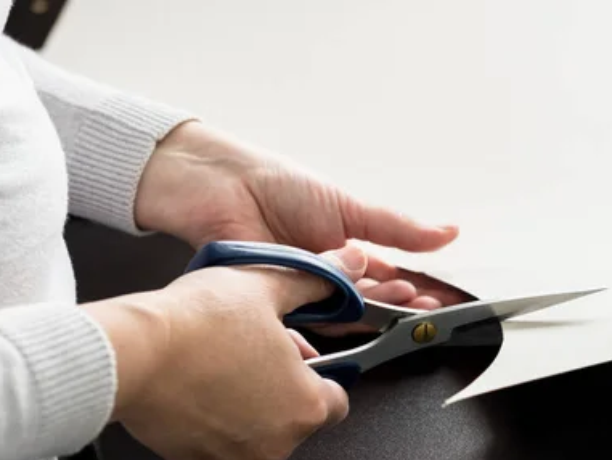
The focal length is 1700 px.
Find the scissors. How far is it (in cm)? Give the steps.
Pixel: (368, 312)
Edges: (185, 271), (599, 290)
Span in the image = sqrt((599 - 185)**2 + (290 - 271)**2) = 414 px
True span ~ 20.5 cm
Distance from the camera = focal length * true span / span in the image = 1700 * 20.5 / 414 = 84.2 cm
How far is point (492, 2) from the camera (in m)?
1.109
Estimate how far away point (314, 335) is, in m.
0.889
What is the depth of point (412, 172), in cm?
97.0
